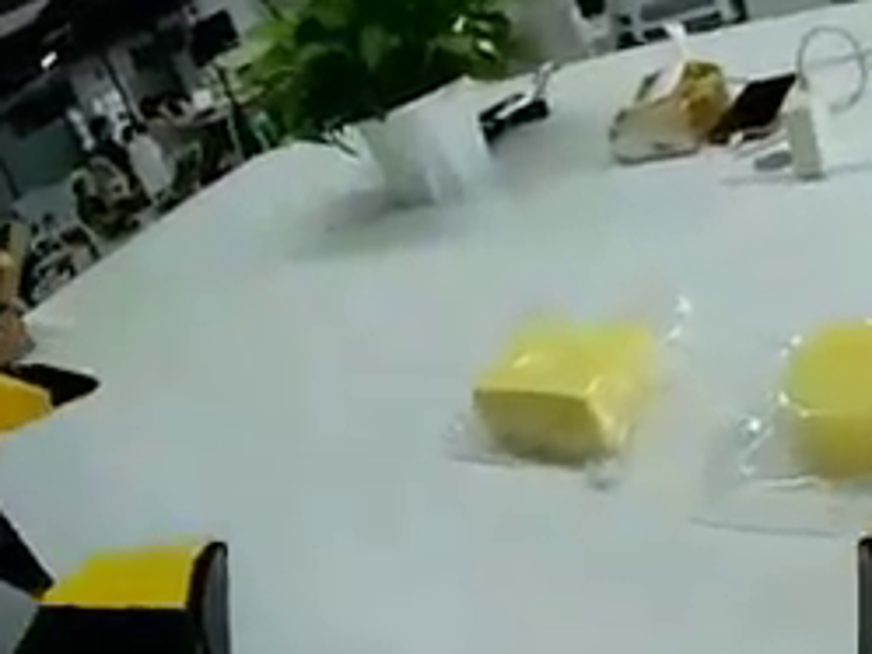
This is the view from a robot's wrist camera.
Pushing the potted plant at (376,54) to the round yellow silicone block at (866,379) moves it, in depth from the camera, closer
The potted plant at (376,54) is the target; the vertical direction the round yellow silicone block at (866,379) needs to travel in the image is up.
If the robot picked up the potted plant at (376,54), it would carry it to the round yellow silicone block at (866,379) by moving it to the right in the frame.
